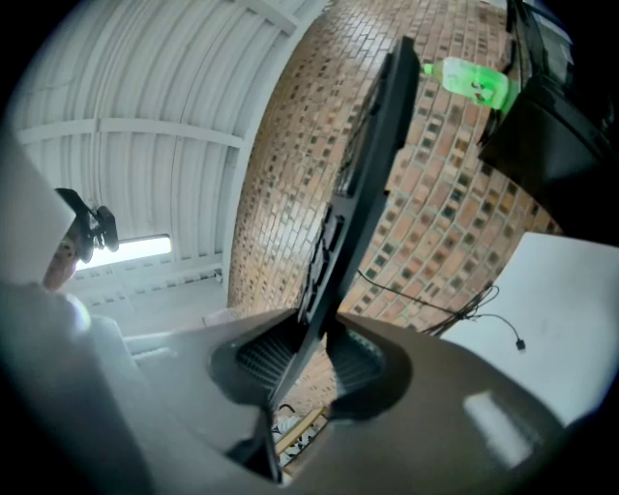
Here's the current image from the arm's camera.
Which is the more faraway one, the spot at column 298, row 351 or the spot at column 433, row 273?
The spot at column 433, row 273
I'd like to know which is nearer the camera: the spot at column 290, row 251 or the spot at column 250, row 136.
The spot at column 290, row 251
Check whether the spot at column 352, row 226 lies at a greater depth than the spot at column 265, row 213.
No
From this vantage point, how far off is the spot at column 312, row 364, in centimetres?
About 93.9cm
The spot at column 433, row 273 is how far from the spot at column 265, row 213, in centimetres?
About 104.5cm
